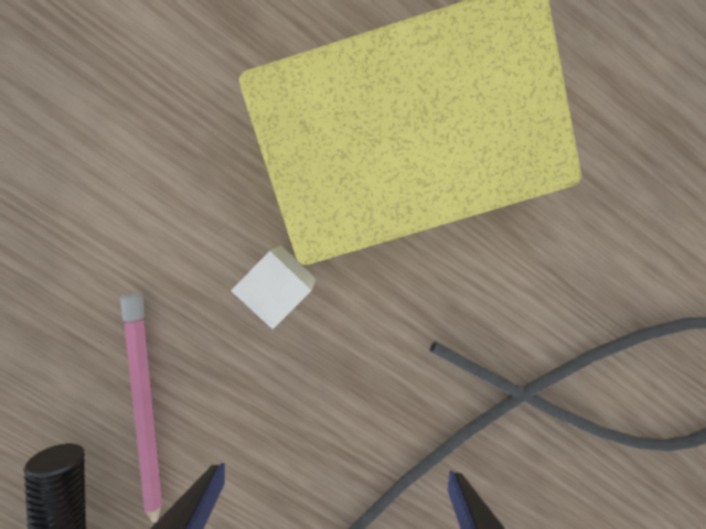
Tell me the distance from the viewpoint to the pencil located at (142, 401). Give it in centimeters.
It's roughly 15.7 cm from the lens.

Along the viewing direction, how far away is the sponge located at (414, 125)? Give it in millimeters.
The depth is 117 mm.

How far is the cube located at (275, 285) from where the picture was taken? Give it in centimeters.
Looks like 13.5 cm.

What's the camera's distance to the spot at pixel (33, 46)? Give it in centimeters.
I'd estimate 14.0 cm.

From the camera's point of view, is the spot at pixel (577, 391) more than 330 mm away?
no

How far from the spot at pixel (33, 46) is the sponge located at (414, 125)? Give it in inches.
approx 6.0 in

